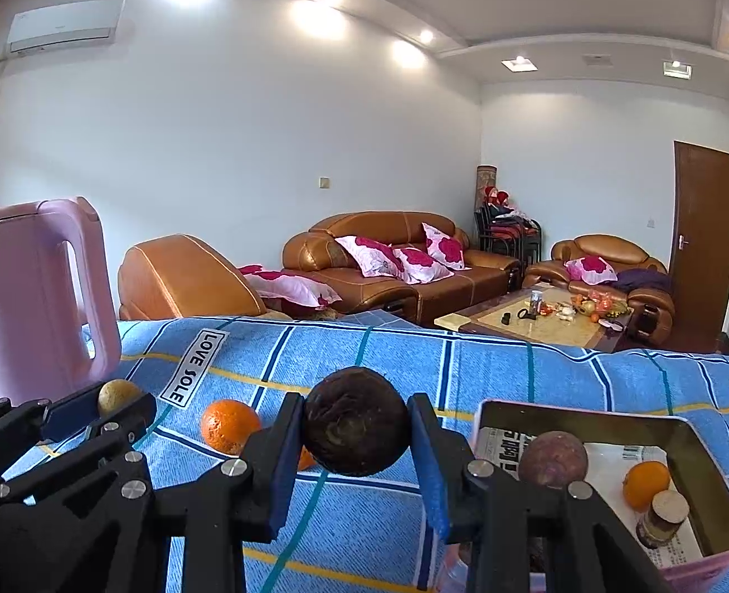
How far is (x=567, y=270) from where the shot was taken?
9.395 ft

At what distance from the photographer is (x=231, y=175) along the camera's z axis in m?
2.082

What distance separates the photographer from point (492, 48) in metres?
2.791

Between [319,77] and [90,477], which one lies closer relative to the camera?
[90,477]

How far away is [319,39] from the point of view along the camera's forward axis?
2.255 m

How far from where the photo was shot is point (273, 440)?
0.086 metres

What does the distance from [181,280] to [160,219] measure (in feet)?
3.947

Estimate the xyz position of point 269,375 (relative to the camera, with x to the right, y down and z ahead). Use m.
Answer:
(-0.085, 0.070, 0.293)

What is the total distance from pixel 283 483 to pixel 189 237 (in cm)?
127.2

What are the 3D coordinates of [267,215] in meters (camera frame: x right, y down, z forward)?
(-0.686, -0.583, 2.338)

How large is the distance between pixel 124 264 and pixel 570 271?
11.178 ft

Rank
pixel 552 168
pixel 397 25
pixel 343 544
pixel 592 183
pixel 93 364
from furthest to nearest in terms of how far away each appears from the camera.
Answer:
pixel 552 168, pixel 592 183, pixel 397 25, pixel 93 364, pixel 343 544

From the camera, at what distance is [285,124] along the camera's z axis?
226.3cm

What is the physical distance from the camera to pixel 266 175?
7.426 feet

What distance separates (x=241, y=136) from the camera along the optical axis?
6.774ft

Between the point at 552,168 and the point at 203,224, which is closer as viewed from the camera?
the point at 203,224

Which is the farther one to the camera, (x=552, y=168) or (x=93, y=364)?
(x=552, y=168)

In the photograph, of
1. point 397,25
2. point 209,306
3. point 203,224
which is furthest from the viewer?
point 397,25

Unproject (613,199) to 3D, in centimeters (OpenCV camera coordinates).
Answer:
(282.5, -113.2, 301.4)

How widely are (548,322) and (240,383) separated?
1.514m

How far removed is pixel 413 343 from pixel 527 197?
4177 mm

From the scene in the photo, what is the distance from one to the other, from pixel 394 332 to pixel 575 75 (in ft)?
14.711

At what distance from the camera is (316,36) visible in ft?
7.310
